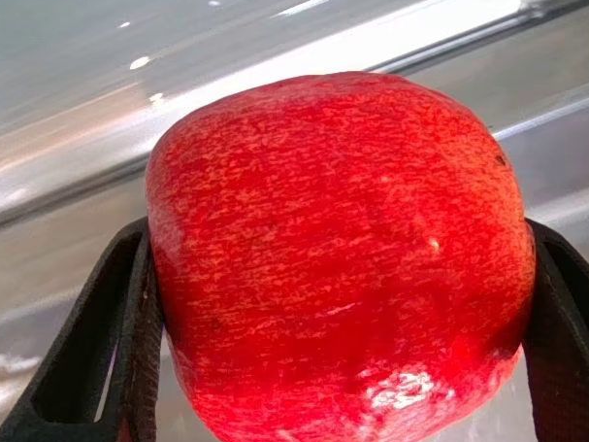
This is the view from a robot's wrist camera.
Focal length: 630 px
* **camera range to the spot at (245, 70):** 359 mm
* **range to the spot at (86, 51):** 355 mm
* **depth to the spot at (334, 7):** 354 mm
* **depth reading for the spot at (167, 23):** 355 mm
